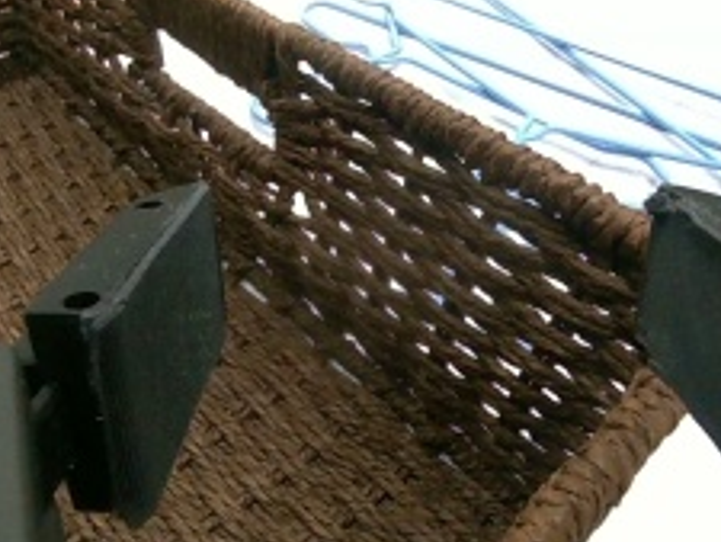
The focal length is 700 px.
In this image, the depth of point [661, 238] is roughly 4.1 inches.
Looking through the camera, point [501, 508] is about 8.5 inches away.
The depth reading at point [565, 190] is 5.9 inches.
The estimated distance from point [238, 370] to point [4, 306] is 3.8 inches.
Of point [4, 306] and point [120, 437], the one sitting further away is point [4, 306].
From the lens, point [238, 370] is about 9.9 inches away.
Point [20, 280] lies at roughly 10.9 inches from the camera.
